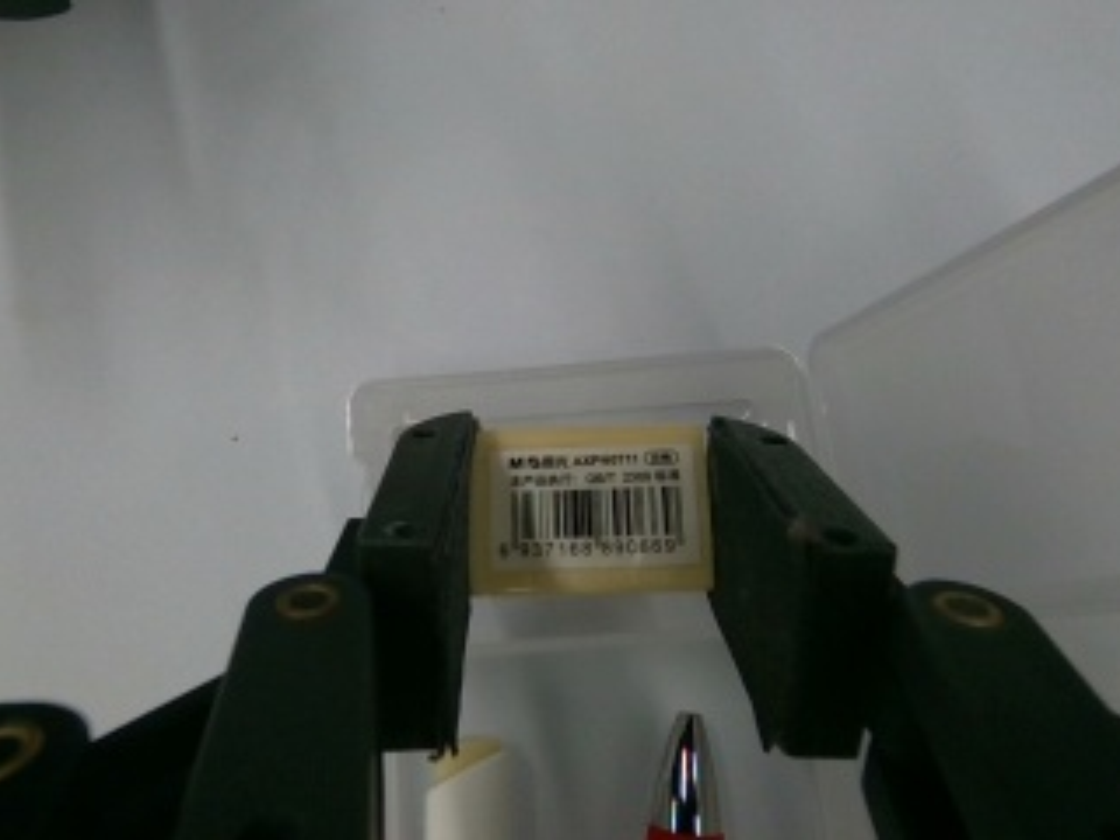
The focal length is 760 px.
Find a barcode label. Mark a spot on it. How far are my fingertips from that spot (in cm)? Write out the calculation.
Where the fingertips would meet: at (573, 464), depth ≈ 11.2 cm
Barcode label: at (596, 509), depth ≈ 8.8 cm
Forward = object depth − fingertip depth = 8.8 − 11.2 = -2.4 cm
Right of the fingertips ≈ 0.1 cm
Down from the fingertips ≈ 0.4 cm
Total distance = √(forward² + right² + down²) = √((-2.4)² + 0.1² + 0.4²) = 2.4 cm
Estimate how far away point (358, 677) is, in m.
0.054
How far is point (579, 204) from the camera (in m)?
0.154
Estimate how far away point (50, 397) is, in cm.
14.9
